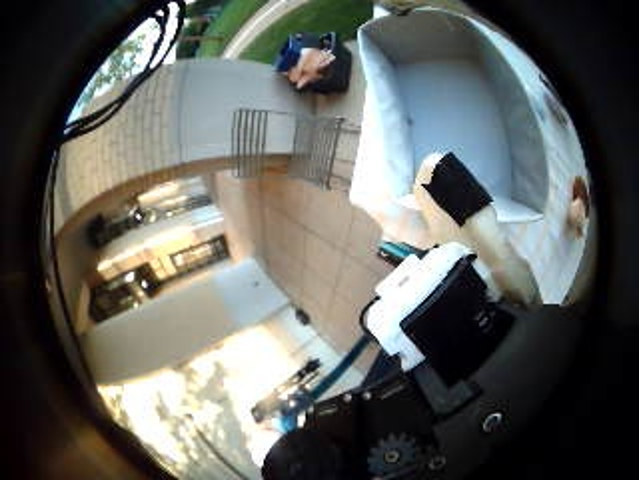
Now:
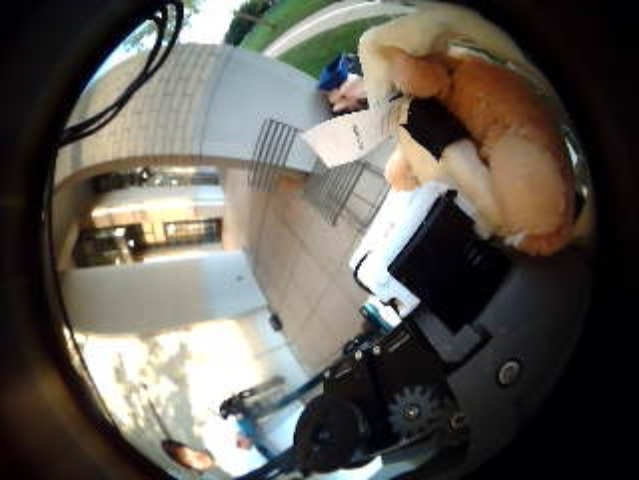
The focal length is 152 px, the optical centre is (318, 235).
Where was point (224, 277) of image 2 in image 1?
[241, 287]
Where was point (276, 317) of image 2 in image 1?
[301, 311]
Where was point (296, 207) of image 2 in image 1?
[289, 194]
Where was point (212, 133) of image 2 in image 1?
[188, 139]
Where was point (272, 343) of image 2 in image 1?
[304, 337]
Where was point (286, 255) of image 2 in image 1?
[294, 245]
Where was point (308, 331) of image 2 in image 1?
[335, 314]
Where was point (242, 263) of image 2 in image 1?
[255, 268]
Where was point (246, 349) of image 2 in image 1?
[280, 350]
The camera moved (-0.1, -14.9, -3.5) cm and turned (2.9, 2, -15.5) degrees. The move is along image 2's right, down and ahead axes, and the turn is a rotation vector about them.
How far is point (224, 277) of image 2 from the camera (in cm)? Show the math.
Same point in image 1: (241, 287)
Lens distortion: too large to triangulate
Depth ≈ 329.2 cm
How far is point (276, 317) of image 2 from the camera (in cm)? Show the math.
Same point in image 1: (301, 311)
Lens distortion: too large to triangulate
Depth ≈ 283.3 cm
